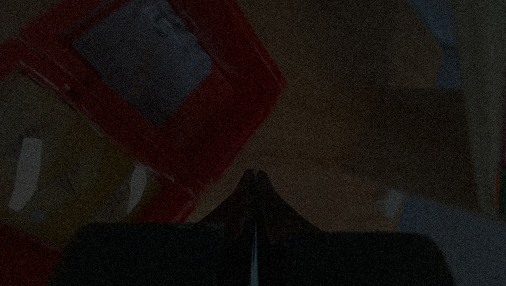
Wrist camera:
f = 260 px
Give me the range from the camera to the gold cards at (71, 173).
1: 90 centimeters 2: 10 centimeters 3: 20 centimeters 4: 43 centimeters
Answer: 3
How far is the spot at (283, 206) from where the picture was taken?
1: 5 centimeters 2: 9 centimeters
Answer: 2
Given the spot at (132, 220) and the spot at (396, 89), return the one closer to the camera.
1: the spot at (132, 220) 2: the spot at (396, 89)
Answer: 1
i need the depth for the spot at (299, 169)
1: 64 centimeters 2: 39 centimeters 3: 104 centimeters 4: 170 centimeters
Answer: 2
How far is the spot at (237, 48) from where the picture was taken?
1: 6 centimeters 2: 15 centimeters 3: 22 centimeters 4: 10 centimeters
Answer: 3
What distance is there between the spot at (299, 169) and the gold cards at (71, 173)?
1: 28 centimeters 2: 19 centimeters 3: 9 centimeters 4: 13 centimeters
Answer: 1
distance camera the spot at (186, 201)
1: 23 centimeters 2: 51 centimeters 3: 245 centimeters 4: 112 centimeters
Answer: 1
